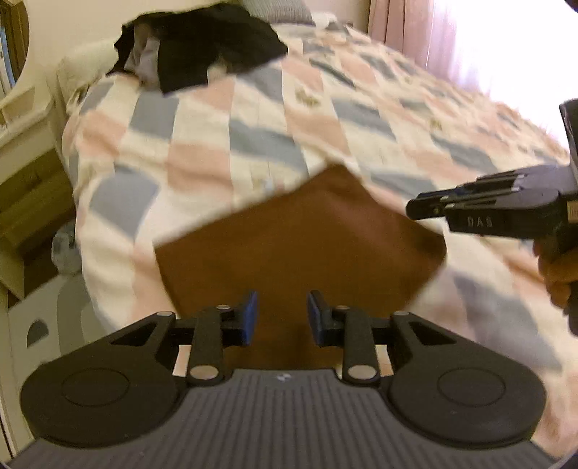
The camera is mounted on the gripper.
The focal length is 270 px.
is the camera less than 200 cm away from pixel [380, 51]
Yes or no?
yes

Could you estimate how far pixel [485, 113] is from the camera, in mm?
731 mm

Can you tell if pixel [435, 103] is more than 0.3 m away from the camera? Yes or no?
yes

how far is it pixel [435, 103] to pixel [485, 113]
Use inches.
10.3 in

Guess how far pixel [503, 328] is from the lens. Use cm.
21.3 cm

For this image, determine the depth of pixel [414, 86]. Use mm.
803 mm

